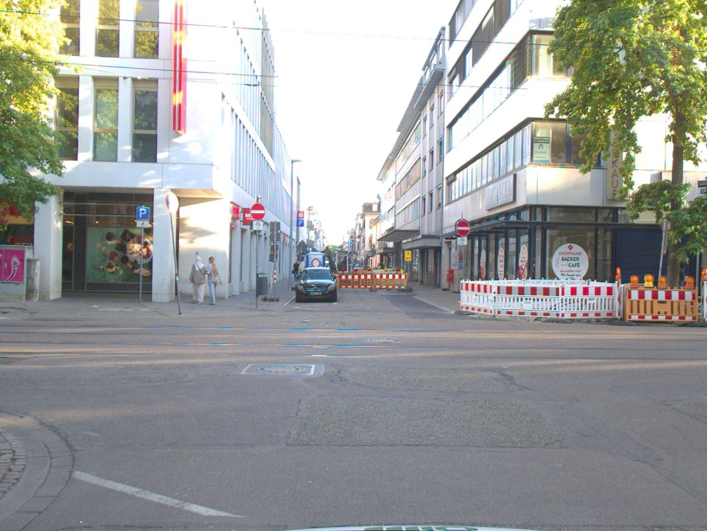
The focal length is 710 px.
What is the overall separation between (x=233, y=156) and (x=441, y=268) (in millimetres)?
21622

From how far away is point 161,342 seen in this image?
46.9 feet

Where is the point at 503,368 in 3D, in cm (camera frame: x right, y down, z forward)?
(236, 154, 1116)

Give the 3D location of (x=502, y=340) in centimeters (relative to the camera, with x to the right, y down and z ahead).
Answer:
(331, 158, 1577)

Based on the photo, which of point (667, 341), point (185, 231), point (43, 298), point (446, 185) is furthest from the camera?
point (446, 185)

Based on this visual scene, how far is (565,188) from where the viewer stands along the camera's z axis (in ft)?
85.3

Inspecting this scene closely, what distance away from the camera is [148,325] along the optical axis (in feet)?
61.0

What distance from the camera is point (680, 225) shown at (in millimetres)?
21796

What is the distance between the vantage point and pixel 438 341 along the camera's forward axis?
49.7 feet

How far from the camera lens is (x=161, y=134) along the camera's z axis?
25.3 meters

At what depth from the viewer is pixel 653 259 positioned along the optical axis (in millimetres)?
26590

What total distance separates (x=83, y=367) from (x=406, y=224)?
60834 mm

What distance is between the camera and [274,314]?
79.1ft

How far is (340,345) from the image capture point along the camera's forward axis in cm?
1404

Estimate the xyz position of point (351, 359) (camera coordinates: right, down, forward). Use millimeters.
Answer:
(-39, 1543, 12401)

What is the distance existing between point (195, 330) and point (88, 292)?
13574 mm

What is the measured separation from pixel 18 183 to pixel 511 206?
17536 millimetres

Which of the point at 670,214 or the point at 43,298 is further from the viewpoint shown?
the point at 43,298

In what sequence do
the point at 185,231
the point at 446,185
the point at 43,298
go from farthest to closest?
the point at 446,185 → the point at 185,231 → the point at 43,298

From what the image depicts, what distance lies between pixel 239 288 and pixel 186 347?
19170 millimetres

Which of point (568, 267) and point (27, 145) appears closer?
point (27, 145)

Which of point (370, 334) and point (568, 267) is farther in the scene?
point (568, 267)

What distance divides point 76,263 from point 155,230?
18.3 feet
